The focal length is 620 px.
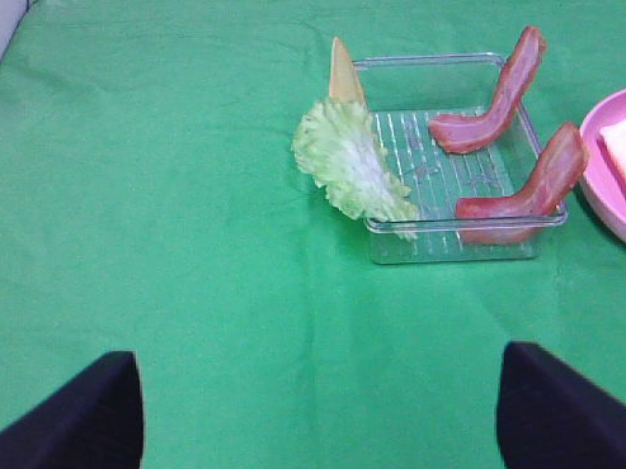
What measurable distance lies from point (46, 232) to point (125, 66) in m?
0.214

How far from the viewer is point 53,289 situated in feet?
1.438

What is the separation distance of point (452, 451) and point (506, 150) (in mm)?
265

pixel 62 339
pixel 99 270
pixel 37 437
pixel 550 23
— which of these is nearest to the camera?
pixel 37 437

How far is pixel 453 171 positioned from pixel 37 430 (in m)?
0.455

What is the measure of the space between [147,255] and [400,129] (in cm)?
24.0

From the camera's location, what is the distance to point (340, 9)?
0.676 metres

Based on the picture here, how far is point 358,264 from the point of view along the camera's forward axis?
0.450m

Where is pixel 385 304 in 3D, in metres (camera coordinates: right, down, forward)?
(0.049, 0.048, 0.427)

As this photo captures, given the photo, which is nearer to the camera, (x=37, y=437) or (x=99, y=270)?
(x=37, y=437)

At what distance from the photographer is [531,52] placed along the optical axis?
0.473 m

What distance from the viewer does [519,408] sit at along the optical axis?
11.0cm

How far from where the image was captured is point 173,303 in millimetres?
430

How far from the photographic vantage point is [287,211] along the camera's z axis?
484 mm

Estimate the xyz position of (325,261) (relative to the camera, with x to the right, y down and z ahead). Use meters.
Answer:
(0.009, 0.020, 0.451)

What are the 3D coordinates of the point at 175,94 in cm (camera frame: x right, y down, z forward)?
(-12.7, -13.0, 58.3)

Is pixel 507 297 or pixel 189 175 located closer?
pixel 507 297

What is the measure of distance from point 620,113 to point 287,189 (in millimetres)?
285

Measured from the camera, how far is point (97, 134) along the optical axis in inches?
21.46

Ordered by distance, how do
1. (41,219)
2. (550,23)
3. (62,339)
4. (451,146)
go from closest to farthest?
1. (62,339)
2. (41,219)
3. (451,146)
4. (550,23)

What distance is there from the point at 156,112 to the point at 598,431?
52.9 cm

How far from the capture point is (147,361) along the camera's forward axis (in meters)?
0.401

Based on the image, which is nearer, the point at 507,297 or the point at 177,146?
the point at 507,297
